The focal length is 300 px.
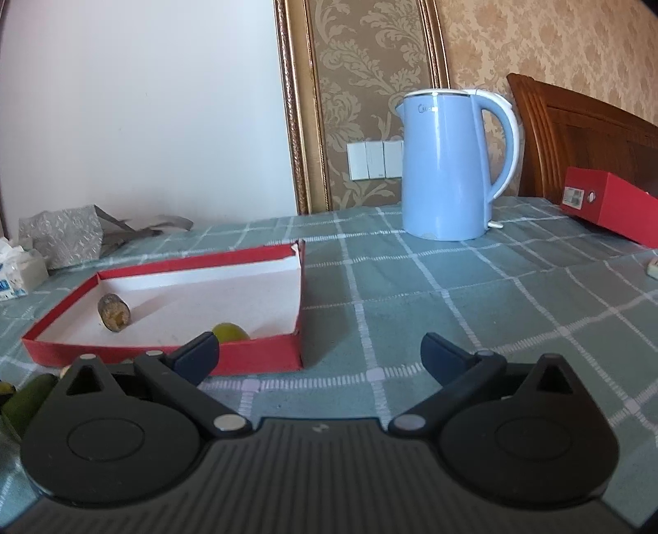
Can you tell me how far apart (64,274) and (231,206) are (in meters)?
0.48

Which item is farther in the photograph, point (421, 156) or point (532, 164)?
point (532, 164)

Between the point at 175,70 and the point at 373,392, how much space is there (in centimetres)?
89.5

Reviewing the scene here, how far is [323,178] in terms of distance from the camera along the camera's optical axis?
2.306ft

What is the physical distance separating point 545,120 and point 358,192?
1.953 ft

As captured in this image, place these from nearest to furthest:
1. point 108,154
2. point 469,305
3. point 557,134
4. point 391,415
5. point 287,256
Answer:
1. point 391,415
2. point 469,305
3. point 287,256
4. point 557,134
5. point 108,154

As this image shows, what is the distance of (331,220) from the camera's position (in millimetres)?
605

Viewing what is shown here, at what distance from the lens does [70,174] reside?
2.415 feet

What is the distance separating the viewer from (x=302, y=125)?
0.66 metres

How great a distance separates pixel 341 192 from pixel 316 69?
1.007 ft

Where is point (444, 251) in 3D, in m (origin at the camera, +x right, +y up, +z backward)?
(0.174, 0.012, -0.404)

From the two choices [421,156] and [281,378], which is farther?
[421,156]

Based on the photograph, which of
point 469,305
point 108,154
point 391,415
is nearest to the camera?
point 391,415

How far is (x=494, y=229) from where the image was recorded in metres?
0.46

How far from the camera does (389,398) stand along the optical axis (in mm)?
184

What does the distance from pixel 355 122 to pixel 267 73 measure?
28.1 centimetres

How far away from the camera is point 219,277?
0.38 metres

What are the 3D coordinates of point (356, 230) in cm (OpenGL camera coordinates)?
(6.3, 5.0, -51.9)

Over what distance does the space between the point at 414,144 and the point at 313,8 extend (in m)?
0.47

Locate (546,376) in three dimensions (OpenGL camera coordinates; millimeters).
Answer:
(66, -34, -66)

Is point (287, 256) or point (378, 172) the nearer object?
point (287, 256)

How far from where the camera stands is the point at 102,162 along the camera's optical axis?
73.8 cm

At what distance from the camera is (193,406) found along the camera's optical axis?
0.06 meters
